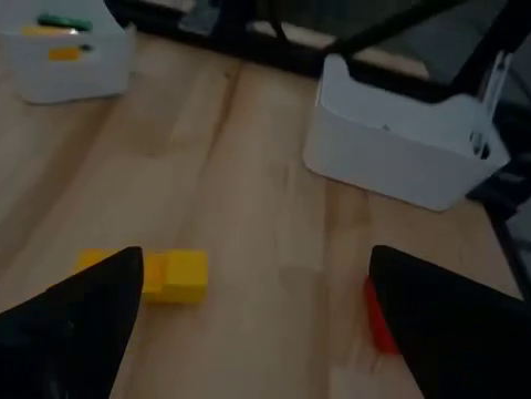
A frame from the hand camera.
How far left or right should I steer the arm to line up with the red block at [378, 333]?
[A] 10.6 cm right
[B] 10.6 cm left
[A]
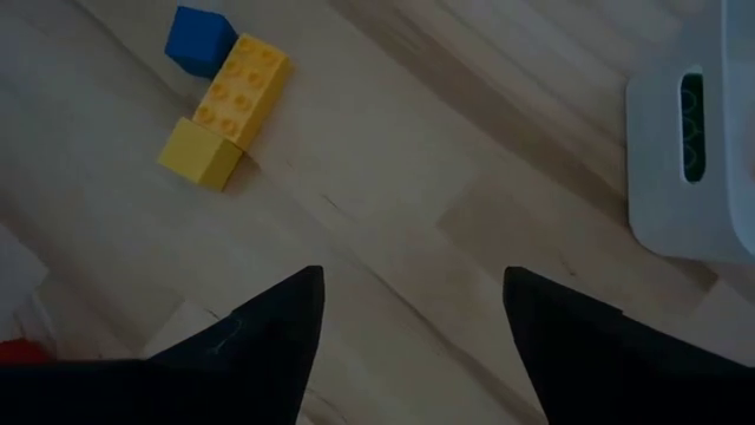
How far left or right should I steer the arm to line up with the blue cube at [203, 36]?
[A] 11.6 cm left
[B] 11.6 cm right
[A]
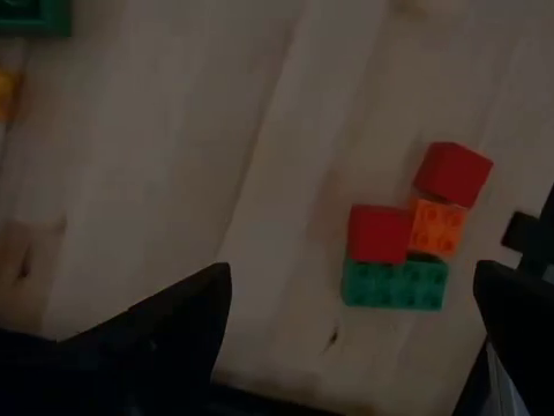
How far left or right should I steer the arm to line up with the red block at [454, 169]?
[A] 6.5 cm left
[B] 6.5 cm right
[B]
